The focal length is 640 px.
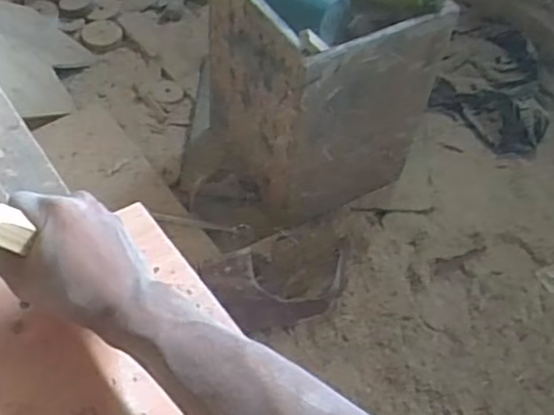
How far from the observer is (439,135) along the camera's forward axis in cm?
111.3

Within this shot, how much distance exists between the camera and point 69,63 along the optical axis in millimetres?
1049

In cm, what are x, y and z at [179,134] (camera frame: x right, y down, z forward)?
(-15.7, -11.6, 101.1)

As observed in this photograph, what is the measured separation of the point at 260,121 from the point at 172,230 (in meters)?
0.19

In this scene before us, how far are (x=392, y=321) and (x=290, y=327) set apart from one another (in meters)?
0.14

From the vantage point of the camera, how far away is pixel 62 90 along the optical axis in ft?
3.25

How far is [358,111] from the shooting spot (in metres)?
0.78

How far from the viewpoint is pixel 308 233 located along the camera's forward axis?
0.91m

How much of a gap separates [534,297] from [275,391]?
669 millimetres

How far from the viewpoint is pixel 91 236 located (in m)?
0.41

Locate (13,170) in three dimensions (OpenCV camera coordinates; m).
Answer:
(-0.251, -0.036, 0.588)

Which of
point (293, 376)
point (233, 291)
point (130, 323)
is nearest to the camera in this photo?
point (293, 376)

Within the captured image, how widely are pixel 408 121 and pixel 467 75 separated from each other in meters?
0.43

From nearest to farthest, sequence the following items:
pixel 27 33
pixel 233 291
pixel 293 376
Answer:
pixel 293 376
pixel 233 291
pixel 27 33

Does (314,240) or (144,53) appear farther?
(144,53)

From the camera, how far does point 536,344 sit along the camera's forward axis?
858mm

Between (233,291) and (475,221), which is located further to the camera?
(475,221)

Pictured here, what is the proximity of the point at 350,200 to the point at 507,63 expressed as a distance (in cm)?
55.0

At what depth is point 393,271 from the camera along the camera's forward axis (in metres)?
0.88

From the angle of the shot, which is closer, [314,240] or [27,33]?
[314,240]

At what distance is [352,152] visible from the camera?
842 mm

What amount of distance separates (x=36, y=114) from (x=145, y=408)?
62.7 centimetres

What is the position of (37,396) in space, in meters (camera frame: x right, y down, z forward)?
(-0.164, 0.130, 0.427)
